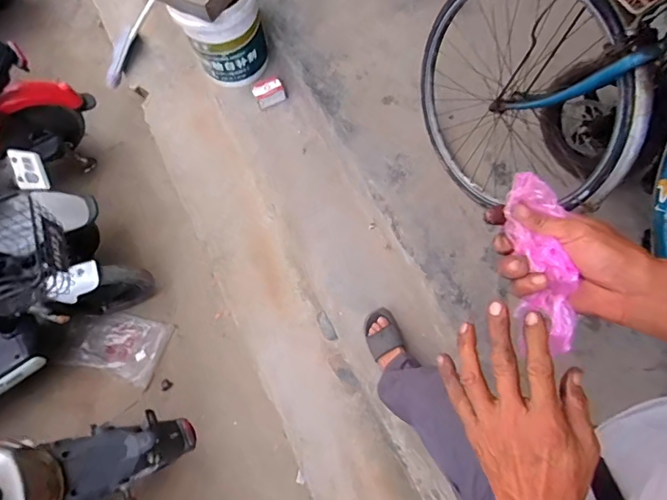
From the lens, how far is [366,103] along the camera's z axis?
1.61 m

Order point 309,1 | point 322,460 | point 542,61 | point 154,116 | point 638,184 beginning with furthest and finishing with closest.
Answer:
1. point 154,116
2. point 309,1
3. point 322,460
4. point 638,184
5. point 542,61

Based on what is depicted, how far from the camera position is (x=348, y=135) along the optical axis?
1.59m

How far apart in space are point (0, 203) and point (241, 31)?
0.91 m

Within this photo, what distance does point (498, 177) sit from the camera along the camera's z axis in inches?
57.28

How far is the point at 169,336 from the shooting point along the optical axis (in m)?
1.83

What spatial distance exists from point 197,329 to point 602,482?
1.59 m

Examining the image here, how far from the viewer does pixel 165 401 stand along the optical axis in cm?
173.0

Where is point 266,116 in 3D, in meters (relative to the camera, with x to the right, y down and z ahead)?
(-0.249, -0.496, 1.727)

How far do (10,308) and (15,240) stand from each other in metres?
0.21

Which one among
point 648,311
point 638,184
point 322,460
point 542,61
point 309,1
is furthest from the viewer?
point 309,1

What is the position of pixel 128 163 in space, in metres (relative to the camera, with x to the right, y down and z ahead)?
(-0.964, -0.409, 2.182)

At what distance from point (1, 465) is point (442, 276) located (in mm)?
1184

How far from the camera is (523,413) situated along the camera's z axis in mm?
383

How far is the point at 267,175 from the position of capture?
172.2 centimetres

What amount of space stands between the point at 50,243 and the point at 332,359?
920 mm

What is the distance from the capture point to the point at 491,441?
0.40 m

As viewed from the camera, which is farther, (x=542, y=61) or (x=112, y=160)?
(x=112, y=160)

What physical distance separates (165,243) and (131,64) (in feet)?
2.67

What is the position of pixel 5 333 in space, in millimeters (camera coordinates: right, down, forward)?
(-1120, 285, 1583)

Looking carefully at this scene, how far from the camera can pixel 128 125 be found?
2182 mm

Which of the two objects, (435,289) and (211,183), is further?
(211,183)

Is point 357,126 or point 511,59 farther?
point 357,126
